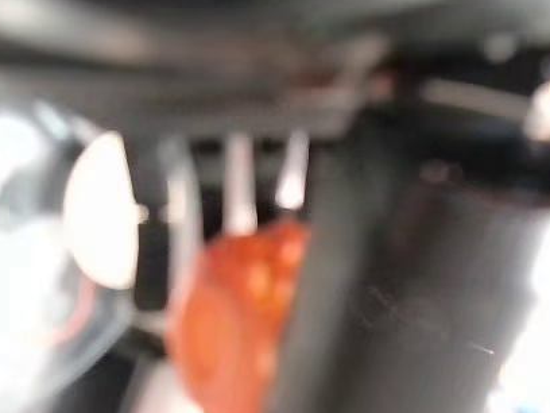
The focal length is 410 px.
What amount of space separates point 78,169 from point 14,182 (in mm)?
64

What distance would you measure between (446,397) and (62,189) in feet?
1.435

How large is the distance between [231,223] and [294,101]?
0.285 feet

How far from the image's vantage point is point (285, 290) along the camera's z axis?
0.126 meters

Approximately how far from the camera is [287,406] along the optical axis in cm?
7.4

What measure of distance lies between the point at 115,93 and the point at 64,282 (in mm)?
432

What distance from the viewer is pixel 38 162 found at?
39.5 centimetres

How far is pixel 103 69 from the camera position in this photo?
0.062 metres

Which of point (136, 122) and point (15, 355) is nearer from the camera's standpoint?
point (136, 122)

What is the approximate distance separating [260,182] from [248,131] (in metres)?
0.057

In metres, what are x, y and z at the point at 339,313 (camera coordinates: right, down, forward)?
(0.010, 0.017, 0.064)

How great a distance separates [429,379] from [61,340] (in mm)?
476

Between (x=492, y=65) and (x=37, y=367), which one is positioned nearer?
(x=492, y=65)

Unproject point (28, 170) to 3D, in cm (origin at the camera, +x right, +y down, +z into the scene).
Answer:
(-23.7, -3.4, 38.7)

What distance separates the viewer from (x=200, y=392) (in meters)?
0.142

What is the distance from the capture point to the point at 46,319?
414mm

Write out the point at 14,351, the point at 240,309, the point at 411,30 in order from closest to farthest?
the point at 411,30 → the point at 240,309 → the point at 14,351

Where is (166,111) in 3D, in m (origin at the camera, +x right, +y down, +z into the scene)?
(-0.018, -0.015, 0.068)

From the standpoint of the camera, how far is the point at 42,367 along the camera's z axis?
0.414 meters

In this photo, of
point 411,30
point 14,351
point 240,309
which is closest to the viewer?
point 411,30

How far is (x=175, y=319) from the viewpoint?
0.524ft

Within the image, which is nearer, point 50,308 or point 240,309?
point 240,309

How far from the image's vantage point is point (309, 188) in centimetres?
11.8
